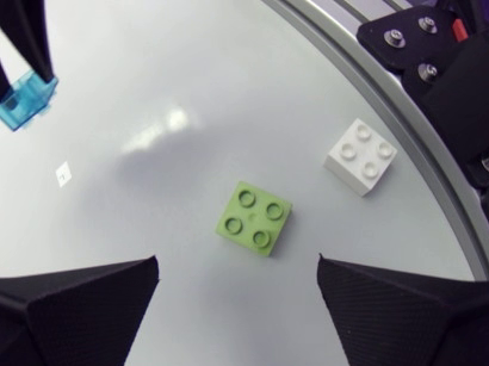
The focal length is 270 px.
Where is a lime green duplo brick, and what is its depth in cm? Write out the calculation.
Location: (257, 212)
Edges: (228, 205), (280, 231)
Apparent size = √((280 − 228)² + (231 − 205)²) = 58 px
Real size ≈ 3.1 cm
Depth = focal length × real size ÷ apparent size = 270 × 3.1 ÷ 58 = 14.4 cm
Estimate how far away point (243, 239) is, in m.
0.14
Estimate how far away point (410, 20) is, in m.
0.12
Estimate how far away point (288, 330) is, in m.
0.14
